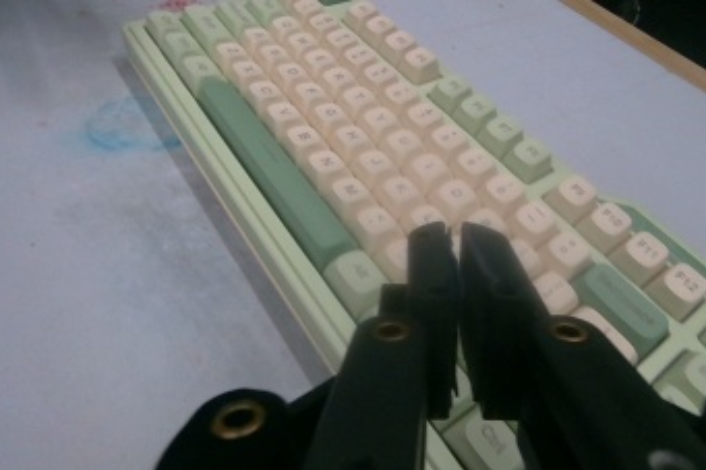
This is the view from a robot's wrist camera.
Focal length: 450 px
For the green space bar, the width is 1.6cm.
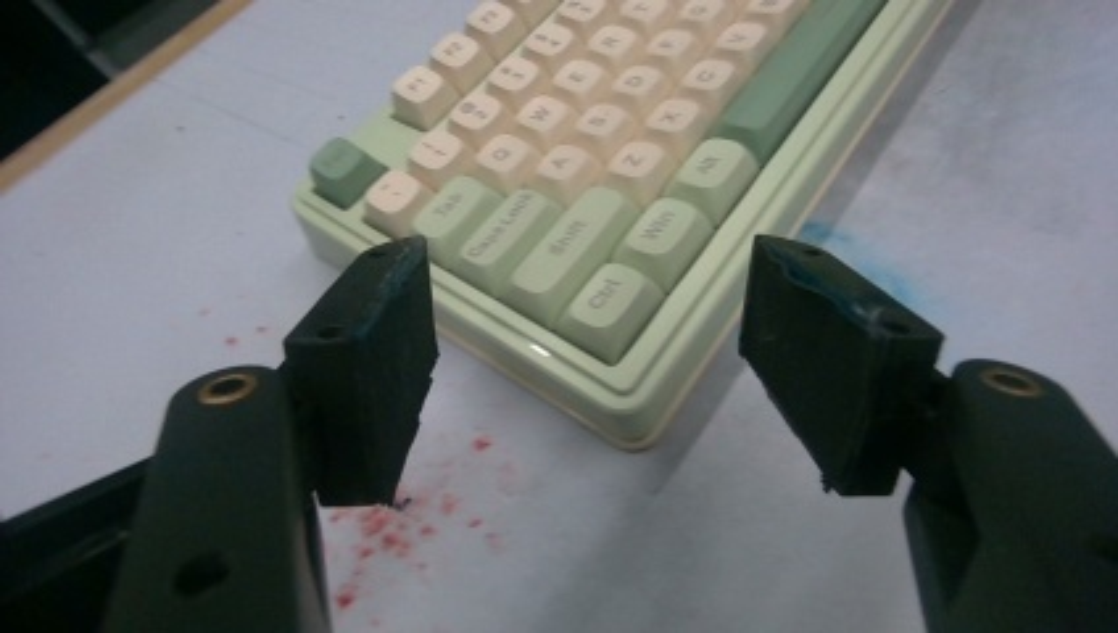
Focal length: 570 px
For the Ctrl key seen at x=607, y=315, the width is 1.6cm.
